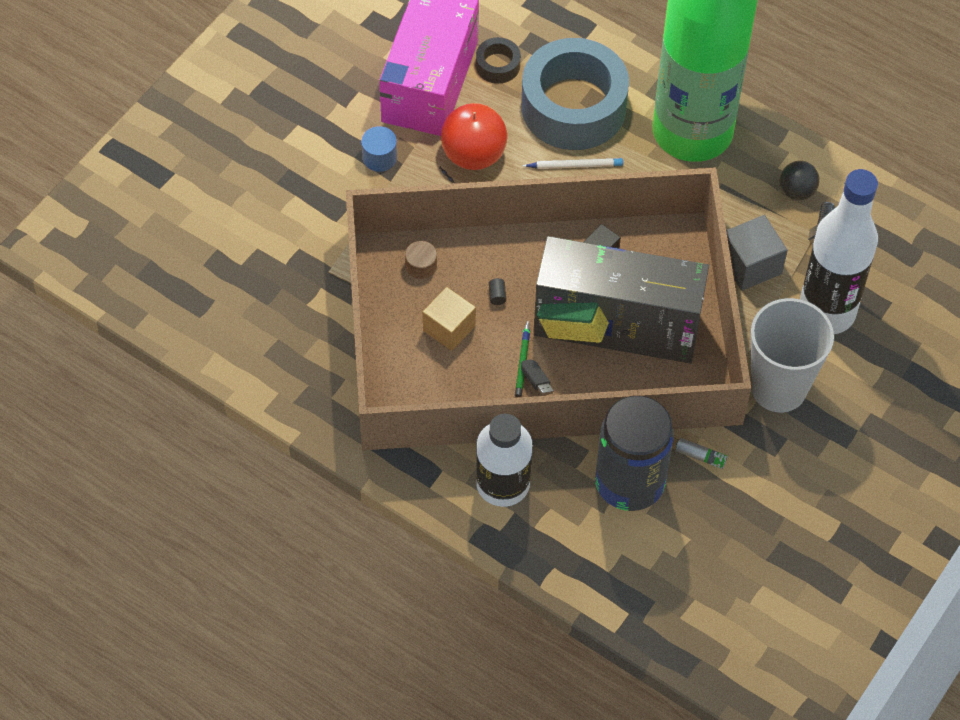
Side to side, the width of the block seen at column 755, row 252 is about 0.05 metres.
The roll of tape seen at column 580, row 66 has a width of 0.11 metres.
The camera is separated from the roll of tape seen at column 580, row 66 by 2.47 metres.
